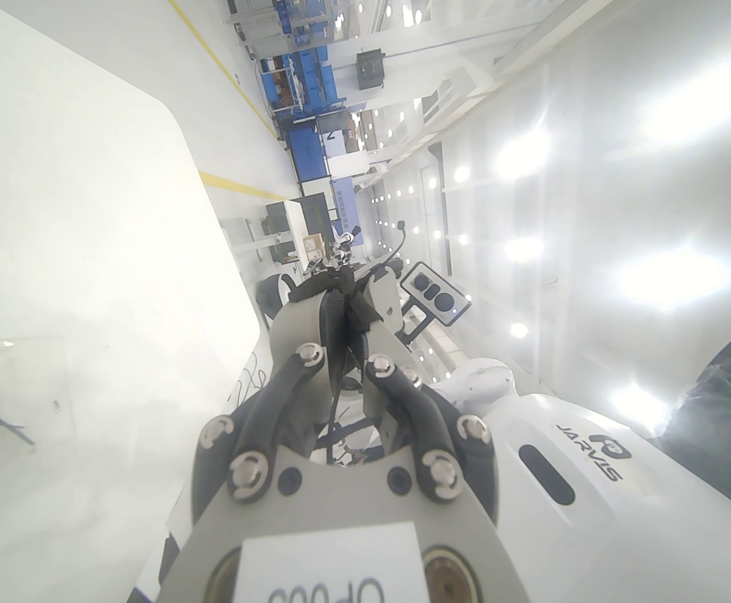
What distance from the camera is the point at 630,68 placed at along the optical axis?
2.842 m

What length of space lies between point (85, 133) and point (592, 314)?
16.374 ft

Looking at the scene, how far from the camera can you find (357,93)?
177.54 inches

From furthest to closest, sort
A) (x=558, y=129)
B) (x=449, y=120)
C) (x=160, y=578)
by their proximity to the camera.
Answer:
(x=449, y=120) → (x=558, y=129) → (x=160, y=578)

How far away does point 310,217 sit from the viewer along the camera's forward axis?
128.90 inches

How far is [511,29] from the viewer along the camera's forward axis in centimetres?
394.4

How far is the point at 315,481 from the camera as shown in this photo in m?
0.063

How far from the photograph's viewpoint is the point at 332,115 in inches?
203.26

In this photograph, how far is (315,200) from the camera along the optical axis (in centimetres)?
330.3

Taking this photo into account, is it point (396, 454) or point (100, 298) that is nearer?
point (396, 454)

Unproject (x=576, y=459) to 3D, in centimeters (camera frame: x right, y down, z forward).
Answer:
(25.6, 18.2, 29.0)

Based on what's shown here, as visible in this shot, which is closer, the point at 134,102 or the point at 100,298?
the point at 100,298

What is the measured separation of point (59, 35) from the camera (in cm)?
107.9

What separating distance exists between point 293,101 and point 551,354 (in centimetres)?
637.9

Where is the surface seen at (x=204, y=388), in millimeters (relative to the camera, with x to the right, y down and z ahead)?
(-270, 163, 468)

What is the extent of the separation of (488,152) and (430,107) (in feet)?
5.934

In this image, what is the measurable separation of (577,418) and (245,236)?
2.728m

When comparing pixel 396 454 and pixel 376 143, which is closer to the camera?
pixel 396 454

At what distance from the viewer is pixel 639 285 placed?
3101 millimetres

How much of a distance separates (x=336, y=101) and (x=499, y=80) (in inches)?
107.25

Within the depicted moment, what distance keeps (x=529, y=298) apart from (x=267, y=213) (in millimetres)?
4480

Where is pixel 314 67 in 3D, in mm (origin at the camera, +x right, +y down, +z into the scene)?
(-619, -3927, 4299)

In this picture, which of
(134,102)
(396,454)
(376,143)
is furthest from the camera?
(376,143)
